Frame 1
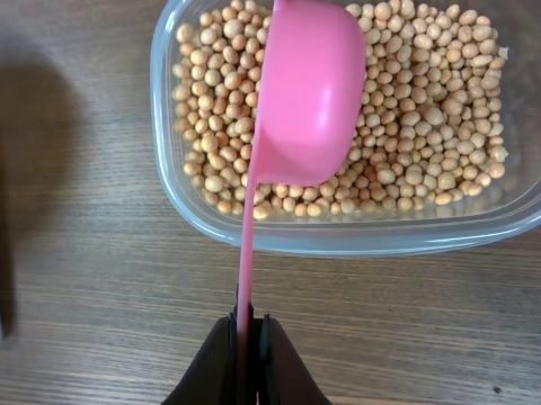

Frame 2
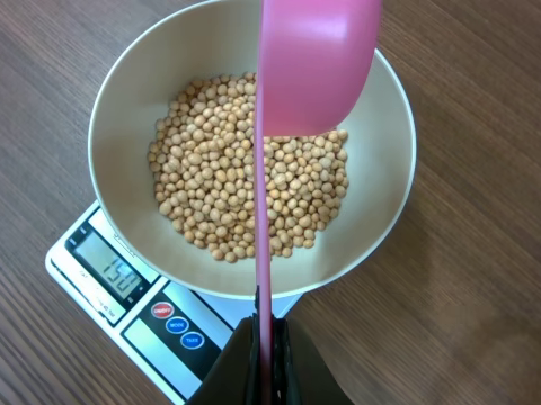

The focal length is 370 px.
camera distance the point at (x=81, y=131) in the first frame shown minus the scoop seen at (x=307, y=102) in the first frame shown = 5 inches
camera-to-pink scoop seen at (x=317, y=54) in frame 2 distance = 4 inches
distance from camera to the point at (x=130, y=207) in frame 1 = 9 inches
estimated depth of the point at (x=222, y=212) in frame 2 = 9 inches
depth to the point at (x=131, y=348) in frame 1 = 9 inches
